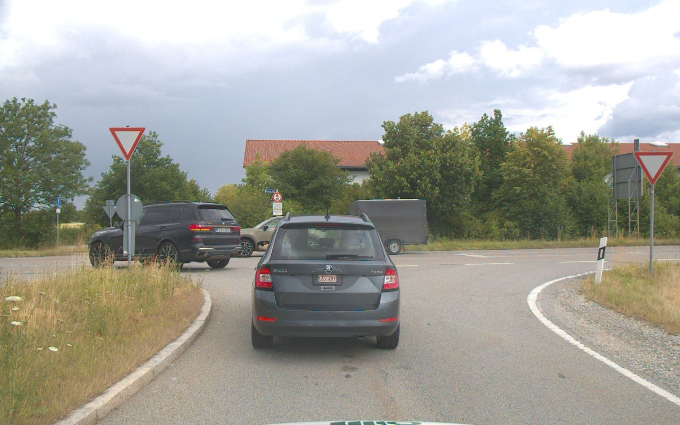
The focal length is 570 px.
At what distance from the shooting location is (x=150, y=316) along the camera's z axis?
24.4 feet

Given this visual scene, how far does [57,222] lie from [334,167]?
19.4 m

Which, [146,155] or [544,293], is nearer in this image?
[544,293]

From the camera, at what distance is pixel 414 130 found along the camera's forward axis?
120 ft

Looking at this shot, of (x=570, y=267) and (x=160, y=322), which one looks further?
(x=570, y=267)

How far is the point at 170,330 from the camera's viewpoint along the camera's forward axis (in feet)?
20.9

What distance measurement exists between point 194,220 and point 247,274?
6.40 ft

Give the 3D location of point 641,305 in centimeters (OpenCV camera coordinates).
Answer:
(460, 143, 887)

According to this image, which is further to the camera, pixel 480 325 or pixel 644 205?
pixel 644 205

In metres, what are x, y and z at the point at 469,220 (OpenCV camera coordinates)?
(8.89, 0.77, 40.88)

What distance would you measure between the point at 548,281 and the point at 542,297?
2224mm

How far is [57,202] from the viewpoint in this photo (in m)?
31.9

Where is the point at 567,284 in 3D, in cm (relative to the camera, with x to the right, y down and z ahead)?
(465, 151, 1196)

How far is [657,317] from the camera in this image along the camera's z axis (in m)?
8.15

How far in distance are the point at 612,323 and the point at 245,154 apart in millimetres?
50721

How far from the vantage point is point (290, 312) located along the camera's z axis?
5598 millimetres

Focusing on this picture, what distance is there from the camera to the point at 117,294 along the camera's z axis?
354 inches

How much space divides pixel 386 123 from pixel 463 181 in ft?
20.5

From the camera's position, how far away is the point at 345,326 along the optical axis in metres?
5.55

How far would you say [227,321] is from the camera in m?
7.99

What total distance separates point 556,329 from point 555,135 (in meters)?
34.9

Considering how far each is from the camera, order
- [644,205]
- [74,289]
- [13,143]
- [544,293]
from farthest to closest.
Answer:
[644,205] > [13,143] > [544,293] > [74,289]

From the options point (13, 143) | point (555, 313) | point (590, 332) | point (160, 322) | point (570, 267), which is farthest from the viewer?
point (13, 143)
